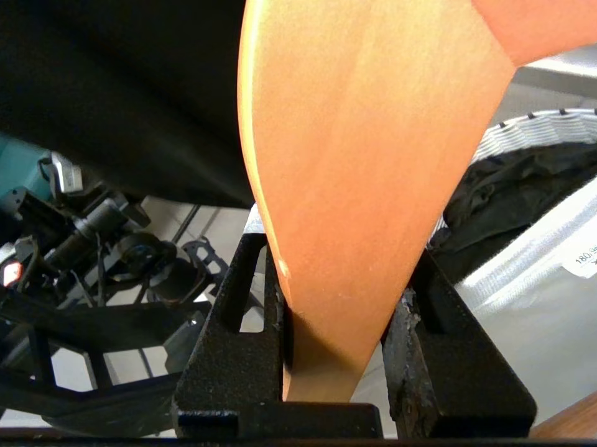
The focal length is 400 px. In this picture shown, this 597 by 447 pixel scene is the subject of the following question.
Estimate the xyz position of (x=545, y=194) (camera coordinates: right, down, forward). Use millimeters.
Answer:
(346, -42, 566)

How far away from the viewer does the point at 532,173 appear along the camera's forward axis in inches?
23.34

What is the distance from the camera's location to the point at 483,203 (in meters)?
0.599

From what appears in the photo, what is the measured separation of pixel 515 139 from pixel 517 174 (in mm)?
52

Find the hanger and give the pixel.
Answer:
[365, 156]

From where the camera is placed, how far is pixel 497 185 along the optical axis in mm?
605

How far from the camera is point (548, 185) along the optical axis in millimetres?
570

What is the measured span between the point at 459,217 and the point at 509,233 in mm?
86

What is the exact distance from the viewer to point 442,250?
2.042ft

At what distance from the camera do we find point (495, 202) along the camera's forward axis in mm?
591

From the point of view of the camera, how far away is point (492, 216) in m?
0.586

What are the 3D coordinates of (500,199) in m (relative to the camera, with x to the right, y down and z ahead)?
(0.296, -0.035, 0.591)

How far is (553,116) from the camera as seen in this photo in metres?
0.540
